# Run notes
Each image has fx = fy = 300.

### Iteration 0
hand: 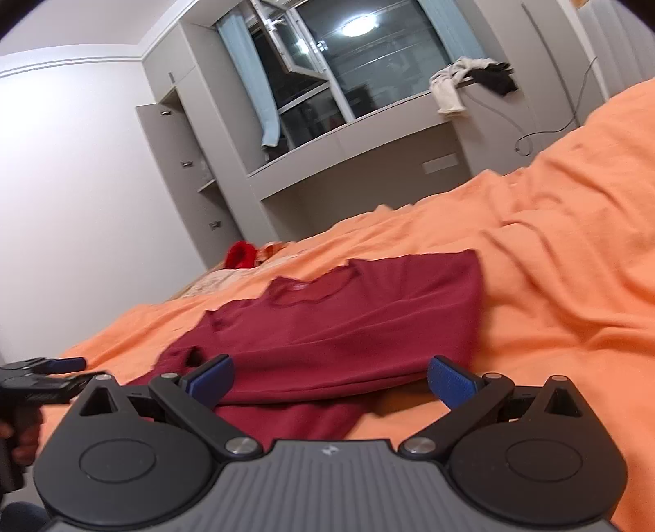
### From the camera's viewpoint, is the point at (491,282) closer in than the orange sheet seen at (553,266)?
No

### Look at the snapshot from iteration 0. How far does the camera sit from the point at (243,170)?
1876 millimetres.

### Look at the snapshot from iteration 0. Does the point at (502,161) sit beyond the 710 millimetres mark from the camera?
Yes


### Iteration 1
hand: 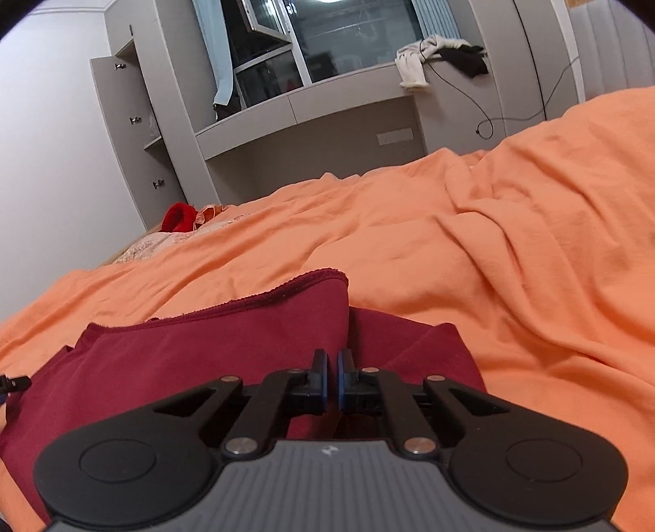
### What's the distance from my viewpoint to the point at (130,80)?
Around 1518 millimetres.

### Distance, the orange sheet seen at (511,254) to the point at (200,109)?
approx 2111 millimetres

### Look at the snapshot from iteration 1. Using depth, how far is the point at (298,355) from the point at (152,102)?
I'd say 2216 millimetres.

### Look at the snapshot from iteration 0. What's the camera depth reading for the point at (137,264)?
The point at (137,264) sits about 1650 millimetres away.

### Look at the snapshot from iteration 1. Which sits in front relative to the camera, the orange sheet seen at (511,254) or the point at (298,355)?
That would be the point at (298,355).

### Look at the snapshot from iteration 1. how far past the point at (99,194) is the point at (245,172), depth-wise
My estimate is 673 millimetres.

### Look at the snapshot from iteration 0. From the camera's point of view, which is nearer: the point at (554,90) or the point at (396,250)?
The point at (396,250) sits closer.

